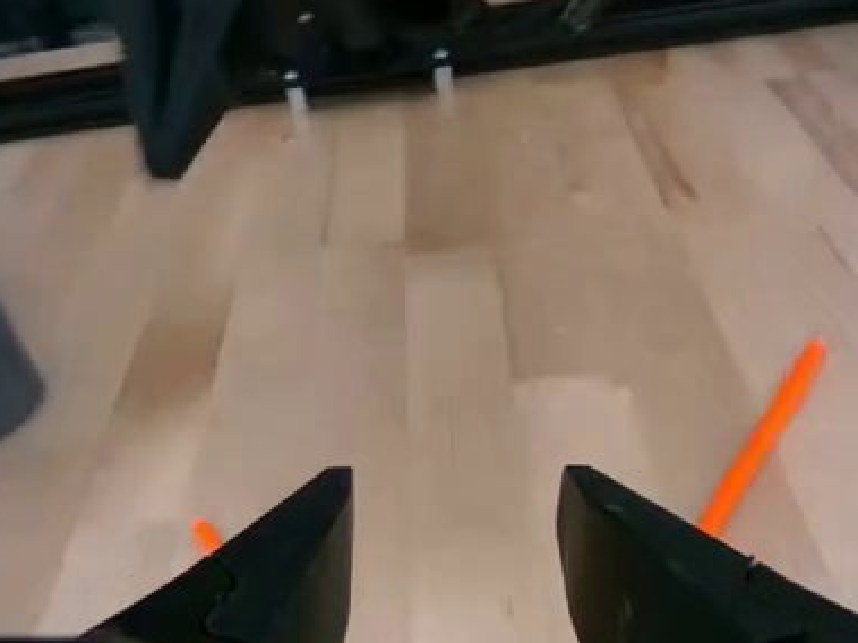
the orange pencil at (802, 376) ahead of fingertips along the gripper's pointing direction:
19 centimetres
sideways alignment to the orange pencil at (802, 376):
right 16 centimetres
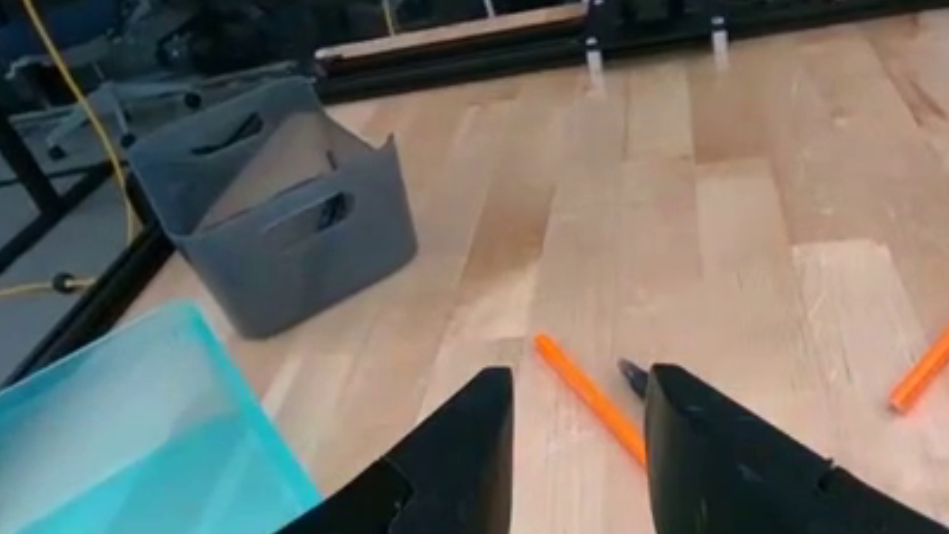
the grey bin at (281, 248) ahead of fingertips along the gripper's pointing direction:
31 centimetres
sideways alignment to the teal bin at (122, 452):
left 21 centimetres
